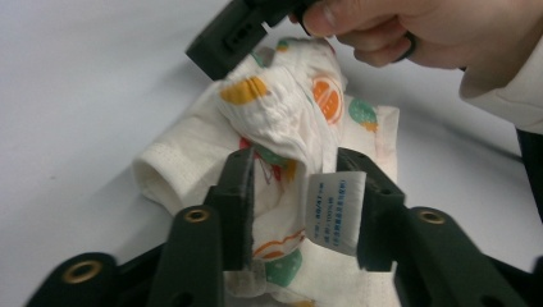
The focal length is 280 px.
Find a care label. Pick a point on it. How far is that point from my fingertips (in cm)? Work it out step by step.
Where the fingertips would meet: at (295, 172), depth ≈ 11.4 cm
Care label: at (334, 209), depth ≈ 8.0 cm
Ahead = object depth − fingertip depth = 8.0 − 11.4 = -3.4 cm
Right of the fingertips ≈ 0.9 cm
Down from the fingertips ≈ 0.9 cm
Distance = √(ahead² + right² + down²) = √((-3.4)² + 0.9² + 0.9²) = 3.6 cm
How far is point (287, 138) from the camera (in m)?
0.09
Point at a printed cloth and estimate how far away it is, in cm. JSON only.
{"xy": [288, 115], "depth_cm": 9.4}
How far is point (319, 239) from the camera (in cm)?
8.4
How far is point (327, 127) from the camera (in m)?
0.11
